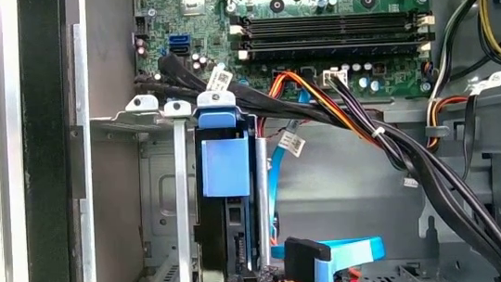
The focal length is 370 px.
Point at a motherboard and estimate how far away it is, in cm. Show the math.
Location: (322, 0)
Endpoints: (134, 9), (429, 9)
Apparent size = 429 - 134 = 295 px
Physical size ≈ 24.3 cm
Depth = focal length · physical size / apparent size = 370 · 24.3 / 295 = 30.5 cm
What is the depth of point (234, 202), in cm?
17.2
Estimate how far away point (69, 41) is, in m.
0.156
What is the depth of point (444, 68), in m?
0.292
